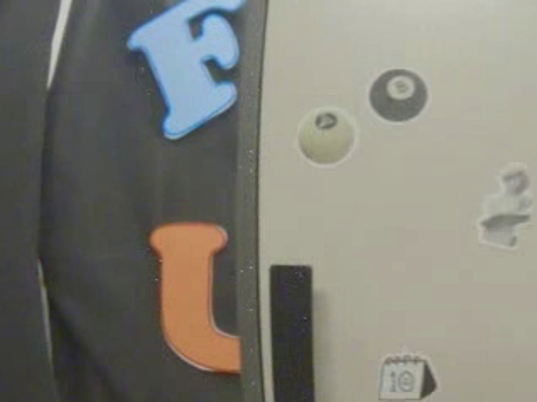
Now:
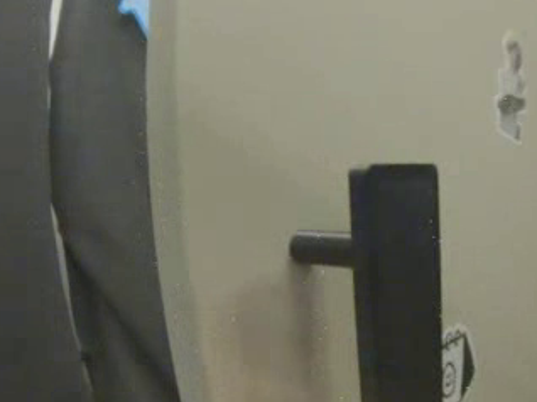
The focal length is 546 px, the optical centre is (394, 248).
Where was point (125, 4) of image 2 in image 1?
[134, 40]
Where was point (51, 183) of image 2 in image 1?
[39, 227]
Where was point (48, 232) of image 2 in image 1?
[32, 281]
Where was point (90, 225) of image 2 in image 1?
[80, 278]
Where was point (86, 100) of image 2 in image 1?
[86, 139]
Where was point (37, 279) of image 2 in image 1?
[18, 332]
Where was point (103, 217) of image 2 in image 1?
[96, 270]
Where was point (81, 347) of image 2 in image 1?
out of view
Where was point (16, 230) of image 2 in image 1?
out of view
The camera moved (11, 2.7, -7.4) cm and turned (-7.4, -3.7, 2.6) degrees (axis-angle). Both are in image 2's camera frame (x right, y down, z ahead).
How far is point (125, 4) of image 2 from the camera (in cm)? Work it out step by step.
Match in image 1: (134, 40)
Lens distortion: too large to triangulate
Depth by eye: about 107.2 cm
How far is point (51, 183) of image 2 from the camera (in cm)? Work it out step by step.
Match in image 1: (39, 227)
Lens distortion: too large to triangulate
Depth by eye: about 107.4 cm
